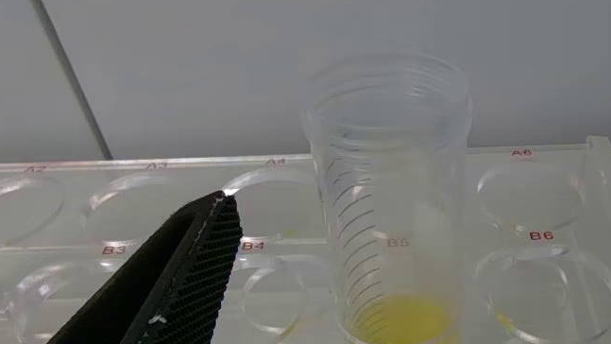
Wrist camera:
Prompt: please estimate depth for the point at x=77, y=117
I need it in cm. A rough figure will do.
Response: I'd say 33 cm.

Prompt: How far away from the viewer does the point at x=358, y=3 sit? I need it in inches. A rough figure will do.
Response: Depth: 11 in.

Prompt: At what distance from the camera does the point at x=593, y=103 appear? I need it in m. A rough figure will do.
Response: The depth is 0.29 m.

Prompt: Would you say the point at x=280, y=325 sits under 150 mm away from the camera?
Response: no

